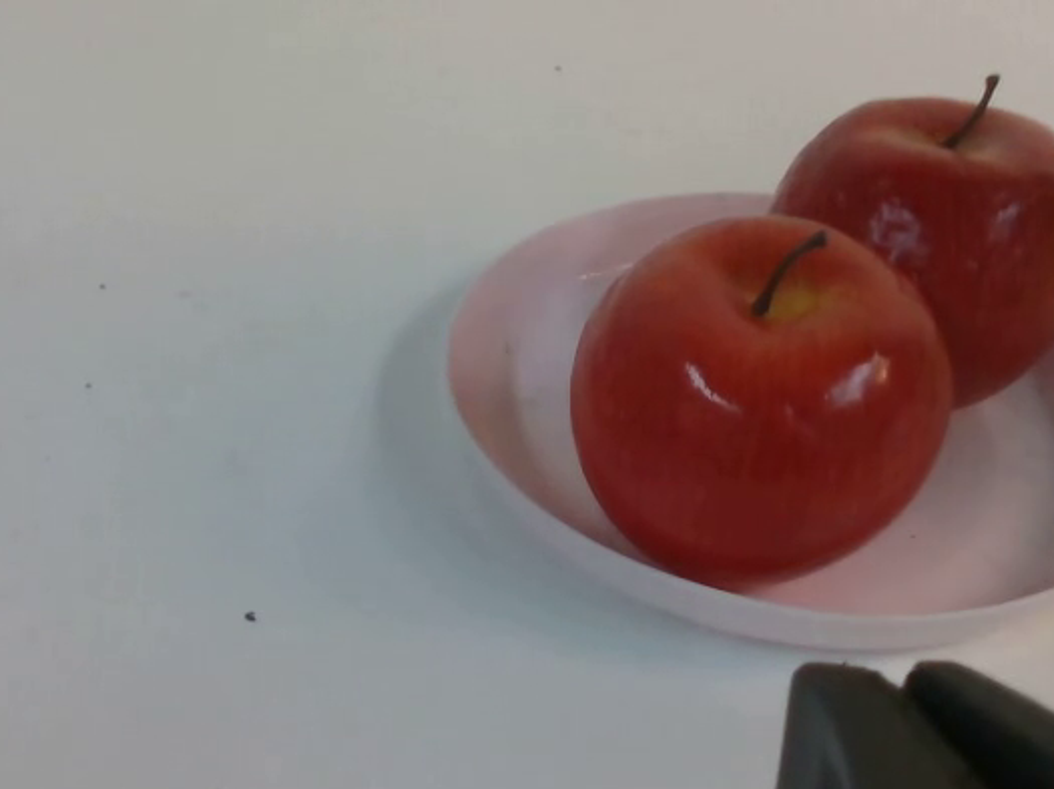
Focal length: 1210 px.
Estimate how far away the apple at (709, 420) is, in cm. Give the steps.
Actual size: about 7.6 cm
Edge pixels: (589, 481), (929, 311)
Size in pixels = sqrt((929 - 589)^2 + (481 - 311)^2) = 380 px
Distance from the camera = focal length * actual size / size in pixels = 1210 * 7.6 / 380 = 24.2 cm
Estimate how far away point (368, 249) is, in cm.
39.5
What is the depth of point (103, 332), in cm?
36.0
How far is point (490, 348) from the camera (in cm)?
34.5
